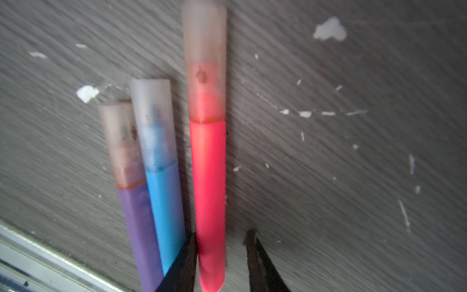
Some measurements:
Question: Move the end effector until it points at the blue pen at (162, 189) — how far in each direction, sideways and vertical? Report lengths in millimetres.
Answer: 27 mm left, then 38 mm up

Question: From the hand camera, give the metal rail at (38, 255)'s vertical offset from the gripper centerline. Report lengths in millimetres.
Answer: 36 mm down

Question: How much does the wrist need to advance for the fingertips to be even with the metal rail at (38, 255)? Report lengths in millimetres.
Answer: 16 mm

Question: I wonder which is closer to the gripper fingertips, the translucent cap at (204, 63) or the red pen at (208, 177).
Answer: the red pen

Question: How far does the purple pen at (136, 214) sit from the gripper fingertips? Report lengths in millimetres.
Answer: 48 mm

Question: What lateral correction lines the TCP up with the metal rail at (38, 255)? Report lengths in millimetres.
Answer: 140 mm left

